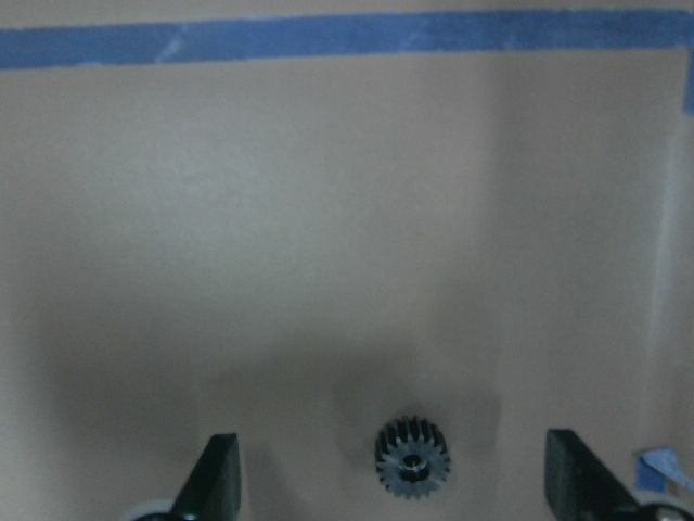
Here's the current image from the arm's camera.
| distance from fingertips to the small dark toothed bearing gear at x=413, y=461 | 1.2 centimetres |
